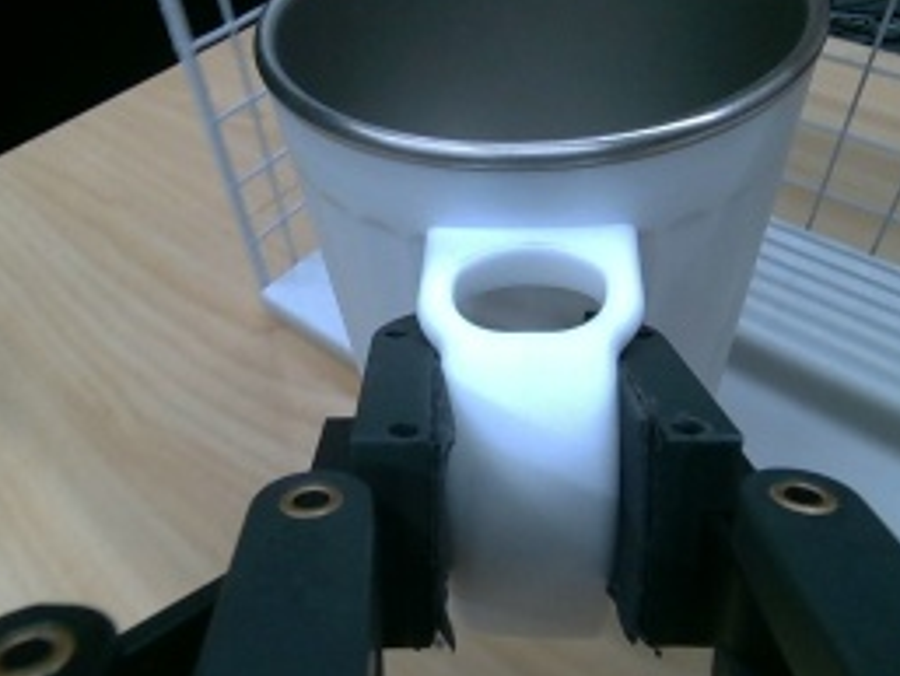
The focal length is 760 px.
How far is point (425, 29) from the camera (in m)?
0.16
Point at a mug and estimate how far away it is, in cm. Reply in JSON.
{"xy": [506, 204], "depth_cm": 9.1}
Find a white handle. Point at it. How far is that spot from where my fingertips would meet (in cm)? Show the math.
Where the fingertips would meet: pixel (510, 362), depth: about 11.2 cm
White handle: pixel (527, 362), depth: about 8.1 cm
Ahead = object depth - fingertip depth = 8.1 - 11.2 = -3.1 cm
Right of the fingertips: about -0.1 cm
Down from the fingertips: about -0.2 cm
Straight-line distance = sqrt(ahead^2 + right^2 + down^2) = sqrt((-3.1)^2 + (-0.1)^2 + (-0.2)^2) = 3.1 cm
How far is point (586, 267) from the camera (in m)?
0.09
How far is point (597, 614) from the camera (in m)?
0.09
